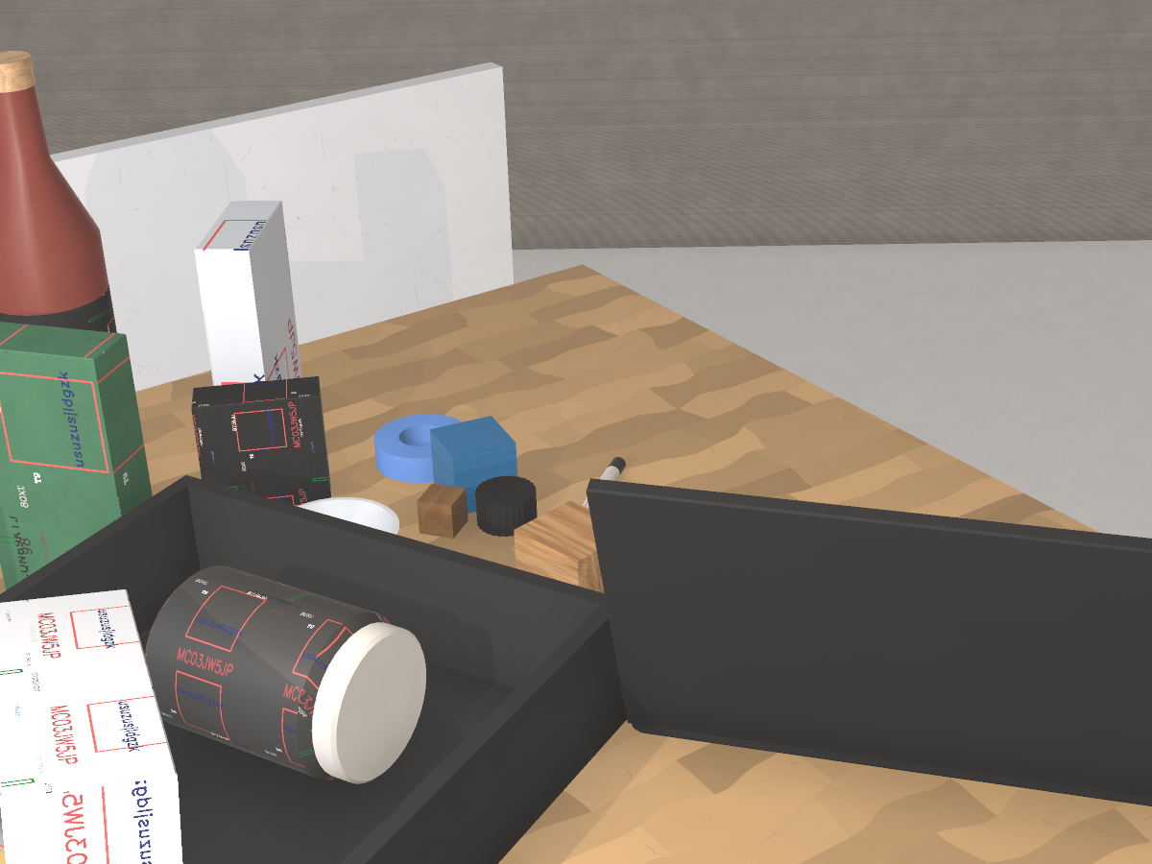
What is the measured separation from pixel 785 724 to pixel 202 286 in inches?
19.04

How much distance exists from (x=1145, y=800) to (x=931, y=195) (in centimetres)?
324.1

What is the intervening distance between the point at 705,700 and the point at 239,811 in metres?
0.242

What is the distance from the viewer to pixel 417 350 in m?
1.381

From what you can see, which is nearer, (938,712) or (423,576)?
(938,712)

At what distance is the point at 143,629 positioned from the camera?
103.3cm

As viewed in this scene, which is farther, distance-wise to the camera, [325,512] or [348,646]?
[325,512]

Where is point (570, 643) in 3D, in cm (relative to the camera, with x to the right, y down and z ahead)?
(-0.3, 10.6, 88.1)

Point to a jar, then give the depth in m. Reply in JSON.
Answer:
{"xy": [286, 674], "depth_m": 0.862}

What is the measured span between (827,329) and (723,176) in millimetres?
544

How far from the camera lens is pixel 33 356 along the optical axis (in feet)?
3.249

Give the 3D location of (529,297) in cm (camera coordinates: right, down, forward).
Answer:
(-3.9, -11.3, 147.0)

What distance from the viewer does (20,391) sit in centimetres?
100.4

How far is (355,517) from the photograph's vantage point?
3.705ft

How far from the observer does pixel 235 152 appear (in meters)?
1.457

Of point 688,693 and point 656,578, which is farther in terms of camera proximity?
point 688,693

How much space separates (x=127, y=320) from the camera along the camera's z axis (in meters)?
1.457

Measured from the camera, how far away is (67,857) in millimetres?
665
